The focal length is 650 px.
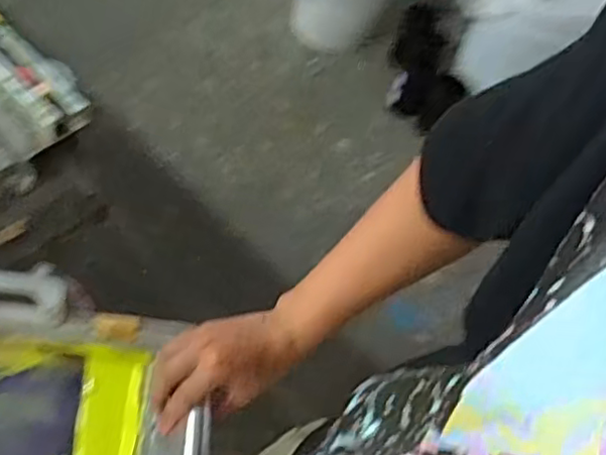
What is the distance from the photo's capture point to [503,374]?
0.917 ft

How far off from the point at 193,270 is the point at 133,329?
1.117 metres

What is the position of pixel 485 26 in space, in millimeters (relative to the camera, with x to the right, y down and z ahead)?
(451, -511, 1891)

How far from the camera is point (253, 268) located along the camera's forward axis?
1903 mm

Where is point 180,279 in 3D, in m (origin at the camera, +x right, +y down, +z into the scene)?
(-0.356, 0.151, 1.853)

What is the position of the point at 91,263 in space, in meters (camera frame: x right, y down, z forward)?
(-0.601, 0.100, 1.770)

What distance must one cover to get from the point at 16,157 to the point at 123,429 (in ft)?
1.150

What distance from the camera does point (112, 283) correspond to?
181.8cm

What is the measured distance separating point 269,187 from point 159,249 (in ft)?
1.141

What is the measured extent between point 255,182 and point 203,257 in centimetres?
25.7

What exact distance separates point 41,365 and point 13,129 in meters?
0.281

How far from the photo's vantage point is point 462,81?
1979 millimetres

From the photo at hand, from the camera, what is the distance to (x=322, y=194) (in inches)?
72.04

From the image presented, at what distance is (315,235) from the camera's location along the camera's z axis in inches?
73.90

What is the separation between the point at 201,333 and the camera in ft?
1.892

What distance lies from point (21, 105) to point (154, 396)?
390 millimetres

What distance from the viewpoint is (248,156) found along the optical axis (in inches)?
73.58

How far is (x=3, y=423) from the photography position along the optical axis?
2.164ft
